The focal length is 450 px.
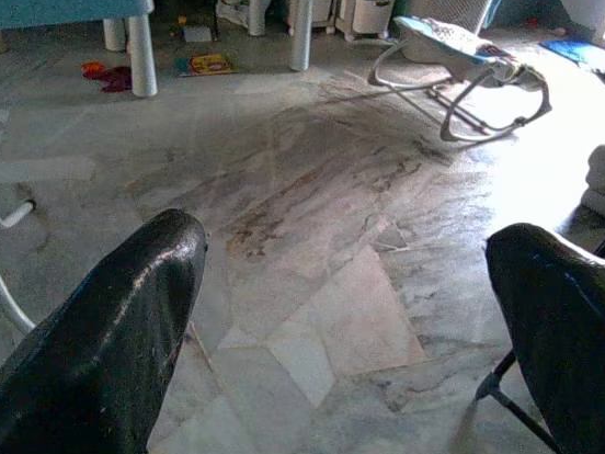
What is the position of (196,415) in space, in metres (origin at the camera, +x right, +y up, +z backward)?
(-0.186, -0.331, -0.797)

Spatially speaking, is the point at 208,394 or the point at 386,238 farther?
the point at 386,238

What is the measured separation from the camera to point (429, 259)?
44.03 inches

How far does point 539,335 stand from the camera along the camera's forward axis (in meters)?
0.080

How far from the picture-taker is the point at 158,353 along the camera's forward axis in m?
0.077

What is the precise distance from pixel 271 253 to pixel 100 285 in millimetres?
1010

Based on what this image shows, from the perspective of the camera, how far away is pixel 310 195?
49.11 inches

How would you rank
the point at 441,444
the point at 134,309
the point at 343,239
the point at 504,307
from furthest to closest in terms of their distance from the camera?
the point at 343,239 → the point at 441,444 → the point at 504,307 → the point at 134,309

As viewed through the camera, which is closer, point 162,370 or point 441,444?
point 162,370

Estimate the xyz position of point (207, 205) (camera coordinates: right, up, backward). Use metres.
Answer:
(-0.249, 0.056, -1.176)

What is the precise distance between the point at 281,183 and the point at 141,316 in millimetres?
1213

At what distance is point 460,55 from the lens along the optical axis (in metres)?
1.342

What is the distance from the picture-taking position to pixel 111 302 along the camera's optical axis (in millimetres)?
65

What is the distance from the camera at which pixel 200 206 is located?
3.837ft

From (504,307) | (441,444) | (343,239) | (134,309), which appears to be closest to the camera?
(134,309)

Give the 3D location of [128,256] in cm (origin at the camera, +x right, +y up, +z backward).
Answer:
(-2.9, -0.5, -7.6)

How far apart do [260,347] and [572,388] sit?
0.863 metres

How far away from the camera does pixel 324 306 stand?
3.215 feet

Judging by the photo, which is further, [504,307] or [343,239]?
[343,239]

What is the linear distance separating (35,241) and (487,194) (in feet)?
4.021

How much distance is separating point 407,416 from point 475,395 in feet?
0.487

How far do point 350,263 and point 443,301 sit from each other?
0.231m

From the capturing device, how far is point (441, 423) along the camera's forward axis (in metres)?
0.822
